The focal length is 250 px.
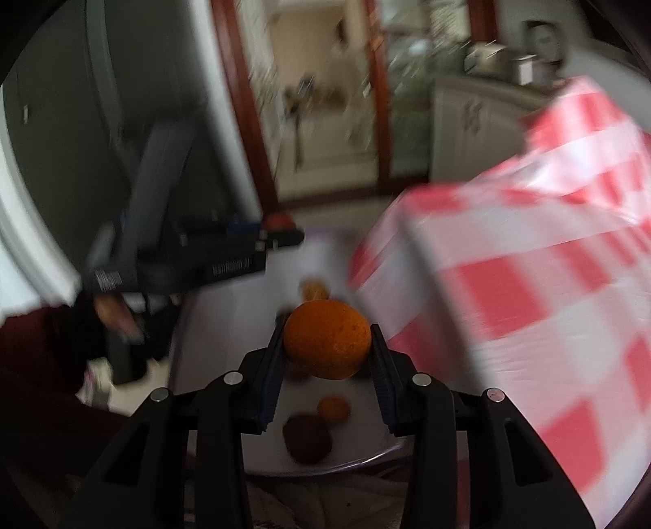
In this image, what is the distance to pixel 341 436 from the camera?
0.260 metres

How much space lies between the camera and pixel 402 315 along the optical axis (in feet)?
0.581

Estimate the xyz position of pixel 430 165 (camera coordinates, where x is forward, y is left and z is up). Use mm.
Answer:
(1345, -638, 642)

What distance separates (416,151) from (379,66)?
59.5cm

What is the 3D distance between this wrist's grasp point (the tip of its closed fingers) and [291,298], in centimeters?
30.7

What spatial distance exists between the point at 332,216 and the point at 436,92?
3.019 ft

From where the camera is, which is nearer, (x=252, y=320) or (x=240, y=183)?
(x=252, y=320)

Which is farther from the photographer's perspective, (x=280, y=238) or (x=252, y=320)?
(x=252, y=320)

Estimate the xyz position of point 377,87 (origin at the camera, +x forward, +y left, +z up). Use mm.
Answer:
(1092, -281, 1005)

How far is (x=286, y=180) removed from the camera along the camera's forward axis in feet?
6.009

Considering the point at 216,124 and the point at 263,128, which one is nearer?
the point at 216,124

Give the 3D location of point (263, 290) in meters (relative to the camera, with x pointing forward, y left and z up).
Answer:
(0.450, 0.116, -0.037)

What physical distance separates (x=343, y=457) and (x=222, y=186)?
1419 mm

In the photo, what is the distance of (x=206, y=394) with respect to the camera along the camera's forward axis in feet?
0.214

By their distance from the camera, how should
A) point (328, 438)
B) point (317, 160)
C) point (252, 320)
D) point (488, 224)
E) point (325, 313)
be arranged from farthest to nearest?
1. point (317, 160)
2. point (252, 320)
3. point (328, 438)
4. point (488, 224)
5. point (325, 313)

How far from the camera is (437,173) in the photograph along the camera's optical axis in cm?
126.5

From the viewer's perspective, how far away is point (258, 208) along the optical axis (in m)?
1.491

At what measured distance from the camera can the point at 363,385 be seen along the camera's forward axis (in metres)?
0.305

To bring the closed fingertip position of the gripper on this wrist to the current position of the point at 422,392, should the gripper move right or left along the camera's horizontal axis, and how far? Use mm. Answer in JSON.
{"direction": "right", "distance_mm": 29}

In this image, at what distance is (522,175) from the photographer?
0.635ft

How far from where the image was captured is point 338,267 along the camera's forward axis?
1.380 feet

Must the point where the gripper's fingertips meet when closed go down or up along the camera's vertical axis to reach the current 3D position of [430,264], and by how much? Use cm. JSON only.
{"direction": "up", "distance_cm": 4.0}

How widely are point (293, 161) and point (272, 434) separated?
7.237 ft

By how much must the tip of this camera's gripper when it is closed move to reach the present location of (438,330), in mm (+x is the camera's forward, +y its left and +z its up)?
(13, -69, -1)

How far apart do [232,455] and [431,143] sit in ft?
5.233

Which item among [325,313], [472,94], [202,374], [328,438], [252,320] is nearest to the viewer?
[325,313]

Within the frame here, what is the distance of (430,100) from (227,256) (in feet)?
4.901
